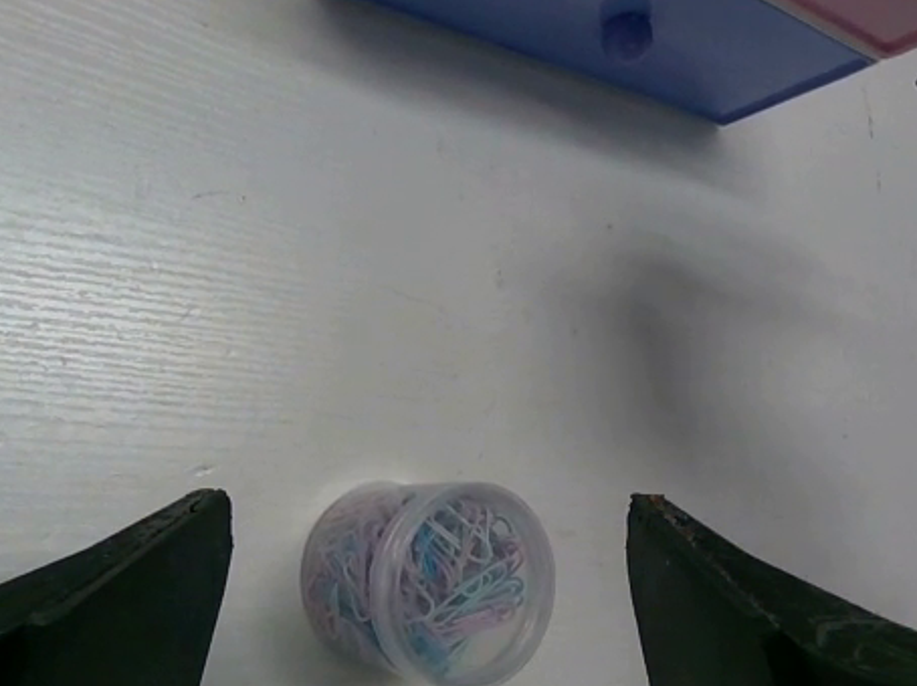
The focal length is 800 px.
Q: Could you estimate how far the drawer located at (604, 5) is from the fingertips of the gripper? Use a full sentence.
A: The straight-line distance between the gripper tips and the drawer located at (604, 5) is 228 mm.
